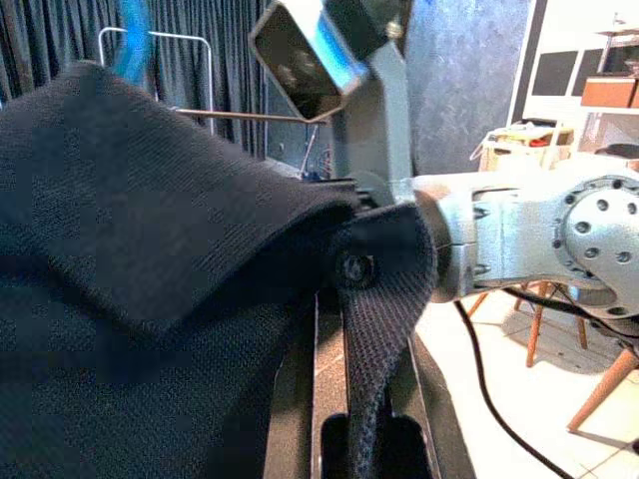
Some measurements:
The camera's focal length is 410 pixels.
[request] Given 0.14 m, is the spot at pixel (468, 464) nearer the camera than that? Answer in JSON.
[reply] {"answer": true}
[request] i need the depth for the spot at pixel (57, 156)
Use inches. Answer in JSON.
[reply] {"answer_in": 3.1}
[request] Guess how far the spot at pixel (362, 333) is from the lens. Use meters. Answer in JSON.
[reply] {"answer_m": 0.076}
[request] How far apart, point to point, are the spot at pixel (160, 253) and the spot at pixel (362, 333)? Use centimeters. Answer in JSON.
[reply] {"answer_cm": 4.2}
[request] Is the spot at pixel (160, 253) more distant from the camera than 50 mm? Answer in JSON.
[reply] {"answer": true}
